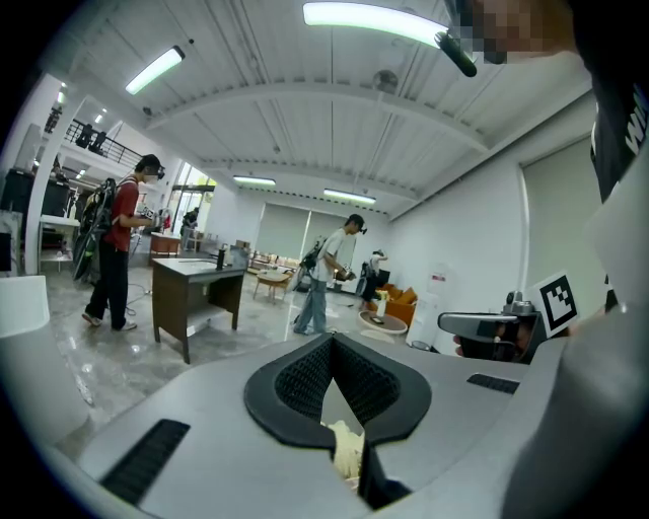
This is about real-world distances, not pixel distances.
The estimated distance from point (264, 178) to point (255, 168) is 32.4 centimetres.
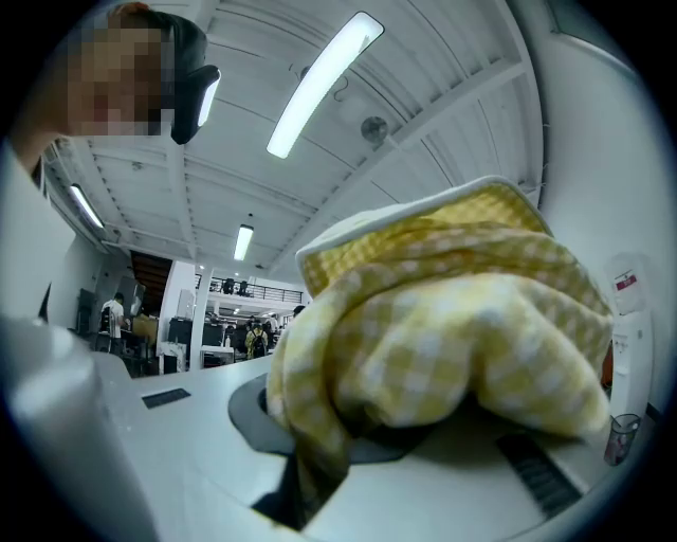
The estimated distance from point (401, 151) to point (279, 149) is 106.9 centimetres.
